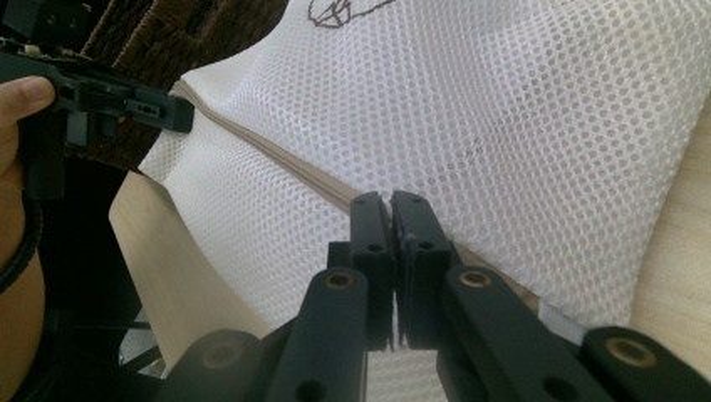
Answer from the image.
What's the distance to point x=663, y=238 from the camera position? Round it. 13 centimeters or so.
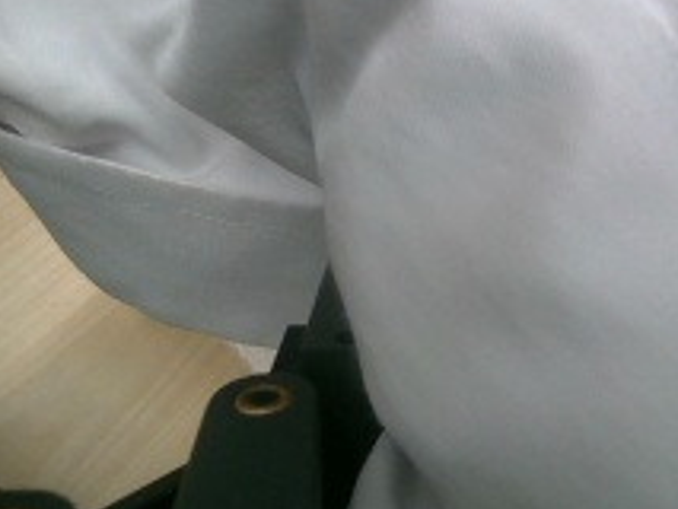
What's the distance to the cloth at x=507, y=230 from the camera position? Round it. 6 centimeters or so.
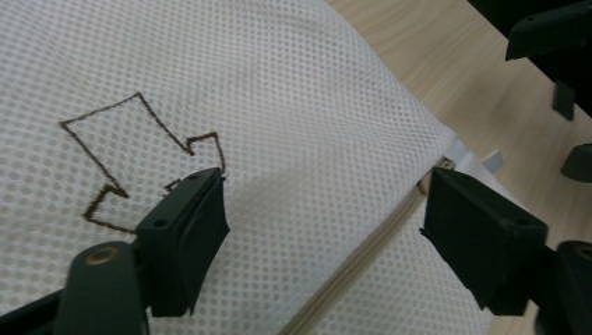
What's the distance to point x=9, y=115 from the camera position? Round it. 12 centimeters or so.
